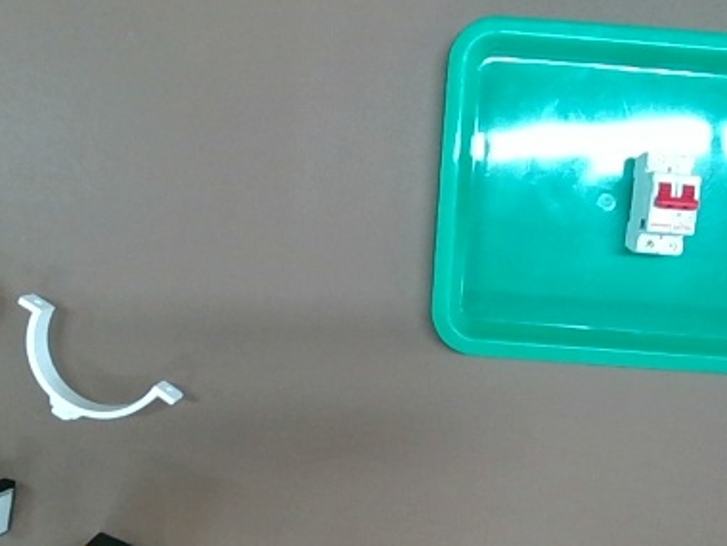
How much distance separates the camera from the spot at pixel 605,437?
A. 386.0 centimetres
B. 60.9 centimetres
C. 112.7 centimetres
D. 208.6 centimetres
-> B.
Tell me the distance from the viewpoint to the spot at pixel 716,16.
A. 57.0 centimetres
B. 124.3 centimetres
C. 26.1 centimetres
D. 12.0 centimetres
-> A.
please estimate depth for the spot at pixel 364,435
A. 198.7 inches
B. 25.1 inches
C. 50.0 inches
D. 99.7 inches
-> B.
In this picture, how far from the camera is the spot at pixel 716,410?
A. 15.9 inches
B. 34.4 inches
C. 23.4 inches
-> C.
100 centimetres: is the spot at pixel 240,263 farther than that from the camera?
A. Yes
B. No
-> B.
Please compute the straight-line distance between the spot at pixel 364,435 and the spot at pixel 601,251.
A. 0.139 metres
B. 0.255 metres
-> B.
